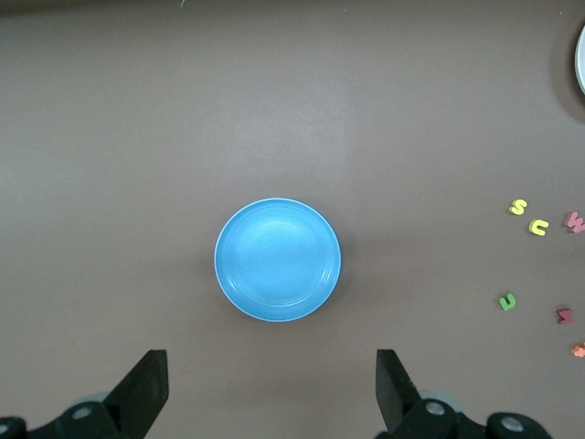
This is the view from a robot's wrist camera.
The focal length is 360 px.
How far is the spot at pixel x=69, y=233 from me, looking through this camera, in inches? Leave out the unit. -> 22.7
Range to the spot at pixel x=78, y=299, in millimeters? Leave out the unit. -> 592
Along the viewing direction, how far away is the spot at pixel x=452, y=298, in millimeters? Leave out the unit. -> 587
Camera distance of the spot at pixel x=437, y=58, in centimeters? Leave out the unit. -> 53.8
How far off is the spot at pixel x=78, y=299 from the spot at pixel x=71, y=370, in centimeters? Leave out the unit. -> 13.0
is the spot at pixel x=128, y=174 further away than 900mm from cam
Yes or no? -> No
